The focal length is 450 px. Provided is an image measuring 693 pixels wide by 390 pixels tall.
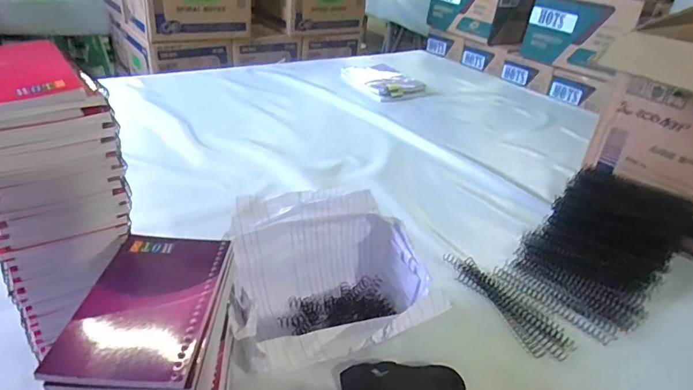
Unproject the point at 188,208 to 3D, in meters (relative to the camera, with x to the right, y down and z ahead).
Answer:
(-0.242, 0.021, 0.696)

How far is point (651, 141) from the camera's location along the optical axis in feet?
2.248

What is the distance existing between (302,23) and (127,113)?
3.656 ft

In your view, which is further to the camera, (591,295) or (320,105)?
(320,105)

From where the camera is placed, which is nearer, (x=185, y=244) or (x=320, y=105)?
(x=185, y=244)

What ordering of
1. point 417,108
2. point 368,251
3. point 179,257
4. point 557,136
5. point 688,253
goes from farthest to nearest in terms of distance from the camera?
point 417,108 > point 557,136 > point 688,253 > point 368,251 > point 179,257

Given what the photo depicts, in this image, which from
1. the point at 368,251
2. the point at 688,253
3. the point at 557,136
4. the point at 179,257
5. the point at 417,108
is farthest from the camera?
the point at 417,108

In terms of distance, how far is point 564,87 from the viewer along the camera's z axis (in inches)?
70.08

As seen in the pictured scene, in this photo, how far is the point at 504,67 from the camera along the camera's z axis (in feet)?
6.307

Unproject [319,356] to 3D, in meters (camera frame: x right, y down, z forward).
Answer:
(-0.023, 0.135, 0.378)

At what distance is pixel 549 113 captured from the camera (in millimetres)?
1132

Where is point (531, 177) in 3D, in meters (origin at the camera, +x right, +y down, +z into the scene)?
(0.351, -0.033, 0.861)

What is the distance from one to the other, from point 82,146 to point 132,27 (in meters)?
1.642

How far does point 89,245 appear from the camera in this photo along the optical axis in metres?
0.382

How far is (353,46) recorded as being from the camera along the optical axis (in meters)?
2.065

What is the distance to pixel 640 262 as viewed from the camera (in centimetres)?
60.9

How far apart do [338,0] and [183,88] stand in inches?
41.56

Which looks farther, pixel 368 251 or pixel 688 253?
pixel 688 253

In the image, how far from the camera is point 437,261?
24.60 inches

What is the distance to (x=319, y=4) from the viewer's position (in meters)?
1.868

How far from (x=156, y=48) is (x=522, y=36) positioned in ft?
4.756

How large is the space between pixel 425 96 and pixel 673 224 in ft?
2.205

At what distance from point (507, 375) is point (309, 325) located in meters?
0.220
